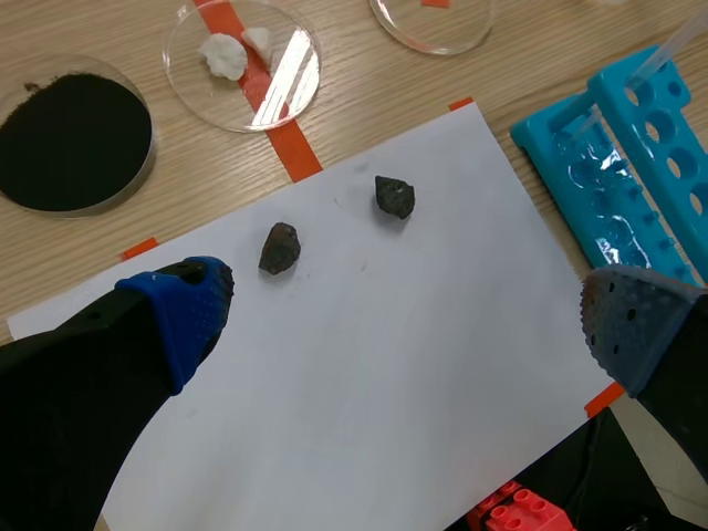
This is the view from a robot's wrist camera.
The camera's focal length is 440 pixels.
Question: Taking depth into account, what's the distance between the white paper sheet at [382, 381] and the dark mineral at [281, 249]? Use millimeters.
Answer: about 92 mm

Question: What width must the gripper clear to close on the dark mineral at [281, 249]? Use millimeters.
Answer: about 18 mm

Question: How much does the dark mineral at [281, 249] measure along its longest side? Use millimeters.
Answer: about 28 mm

